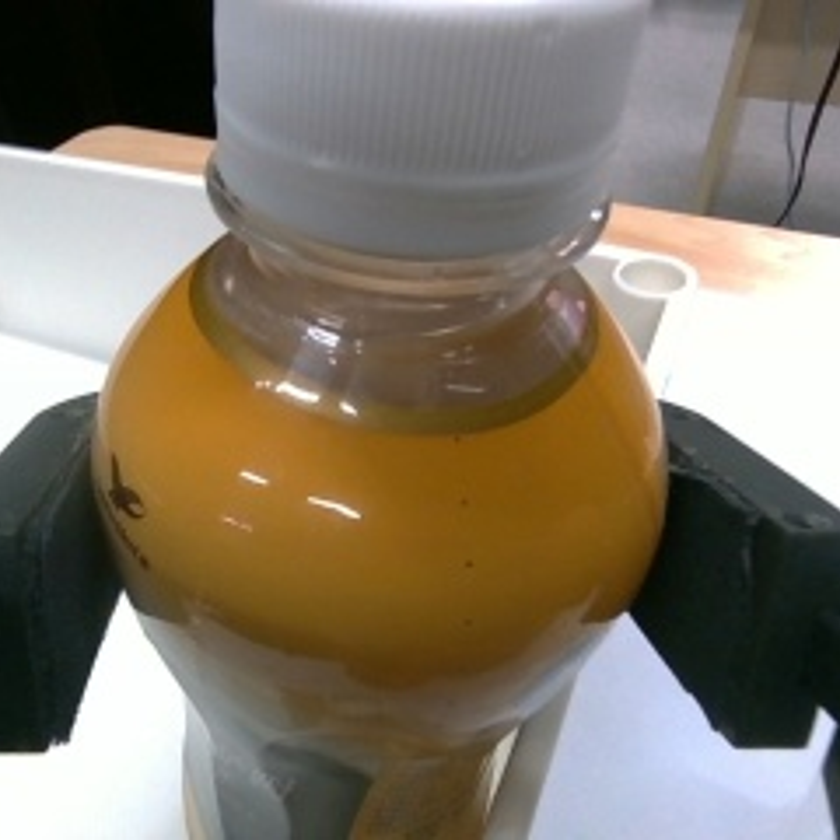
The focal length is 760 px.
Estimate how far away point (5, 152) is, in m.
0.271
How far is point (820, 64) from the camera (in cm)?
114.6
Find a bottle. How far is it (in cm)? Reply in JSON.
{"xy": [379, 463], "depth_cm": 6.4}
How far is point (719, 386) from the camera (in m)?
0.266
